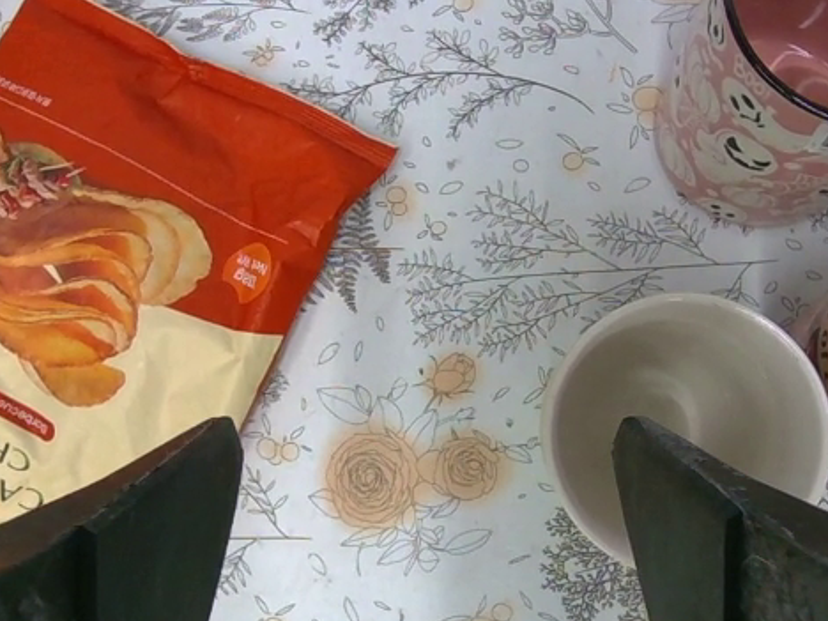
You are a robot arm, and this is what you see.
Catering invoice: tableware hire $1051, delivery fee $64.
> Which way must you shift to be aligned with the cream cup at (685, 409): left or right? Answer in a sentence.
To grasp the cream cup at (685, 409), the jaws have to slide right.
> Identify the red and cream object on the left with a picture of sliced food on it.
It is a bag of barbecue-flavoured chips.
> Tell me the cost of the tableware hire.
The tableware hire costs $1051.
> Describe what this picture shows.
A gripper's two dark fingers reach over a table surface with a floral print, where a red and cream snack bag lies on the left and cups stand on the right.
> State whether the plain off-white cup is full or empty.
It looks empty.
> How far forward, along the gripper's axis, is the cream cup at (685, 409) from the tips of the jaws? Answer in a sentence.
The approach depth from the fingertips to the cream cup at (685, 409) is about 99 millimeters.
